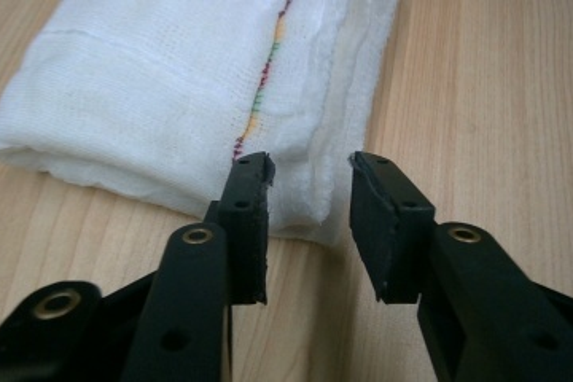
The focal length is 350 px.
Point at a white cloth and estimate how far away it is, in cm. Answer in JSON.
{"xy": [123, 115], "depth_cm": 11.6}
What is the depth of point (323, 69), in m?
0.12
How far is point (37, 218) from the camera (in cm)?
13.3
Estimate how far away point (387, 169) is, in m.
0.09
